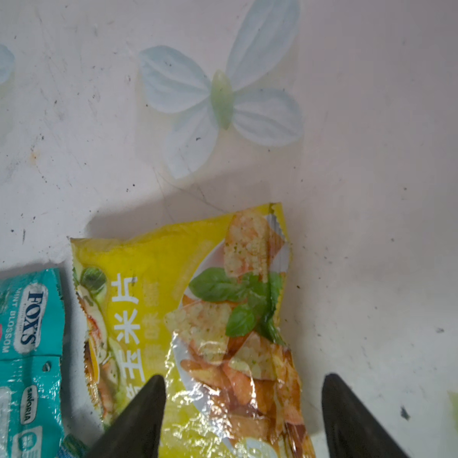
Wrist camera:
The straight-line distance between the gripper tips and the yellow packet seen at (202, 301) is 3.9 cm.
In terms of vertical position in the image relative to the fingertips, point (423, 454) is further down.
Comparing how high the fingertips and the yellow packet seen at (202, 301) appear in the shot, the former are lower.
